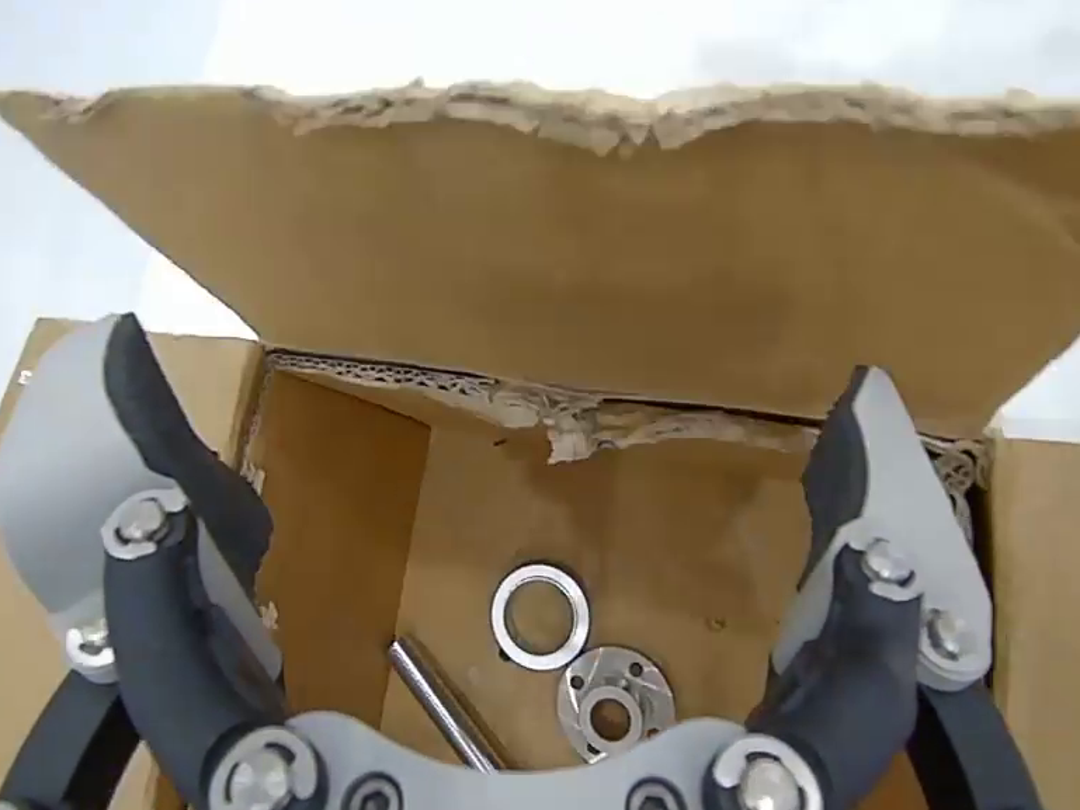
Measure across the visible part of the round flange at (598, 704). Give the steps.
Actual size ≈ 5.6 cm
Edges: (560, 724), (660, 672)
Size in the image = √((660 - 560)² + (724 - 672)²) = 113 px
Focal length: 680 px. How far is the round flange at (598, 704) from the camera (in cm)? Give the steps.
Depth = focal length × actual size / size in the image = 680 × 5.6 / 113 = 33.7 cm
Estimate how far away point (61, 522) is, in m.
0.08
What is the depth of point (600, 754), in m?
0.32
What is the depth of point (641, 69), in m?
0.41
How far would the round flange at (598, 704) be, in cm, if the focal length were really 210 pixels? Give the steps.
Depth = focal length × actual size / size in the image = 210 × 5.6 / 113 = 10.4 cm
